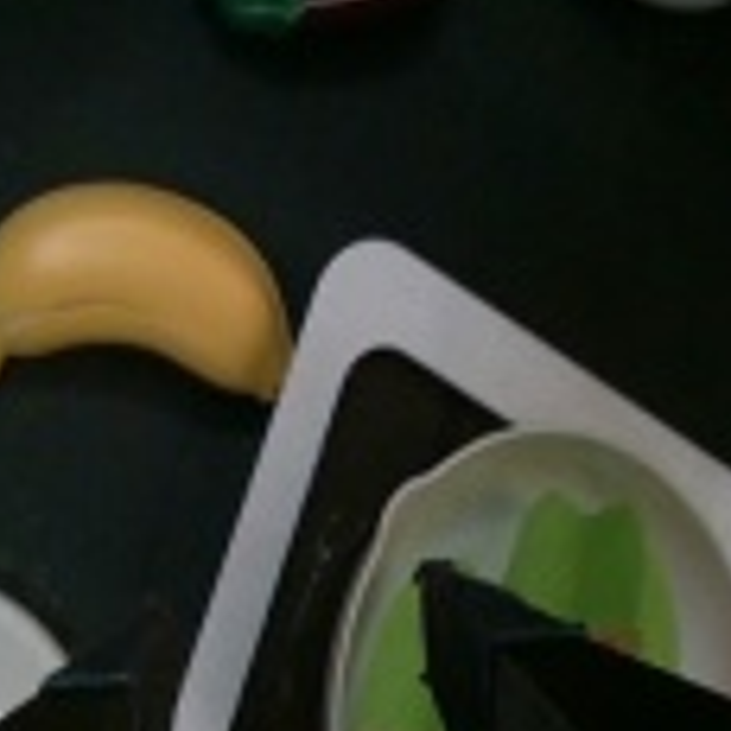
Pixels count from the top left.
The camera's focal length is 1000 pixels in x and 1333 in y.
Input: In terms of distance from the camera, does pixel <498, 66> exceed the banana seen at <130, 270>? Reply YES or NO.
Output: YES
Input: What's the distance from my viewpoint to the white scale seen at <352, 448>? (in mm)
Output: 265 millimeters
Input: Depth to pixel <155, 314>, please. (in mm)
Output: 263 millimeters
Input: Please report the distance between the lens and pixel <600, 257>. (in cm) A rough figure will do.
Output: 32 centimeters
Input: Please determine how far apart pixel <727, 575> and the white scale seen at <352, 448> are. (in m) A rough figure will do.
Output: 0.10 meters
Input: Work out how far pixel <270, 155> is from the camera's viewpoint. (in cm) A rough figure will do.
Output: 30 centimeters
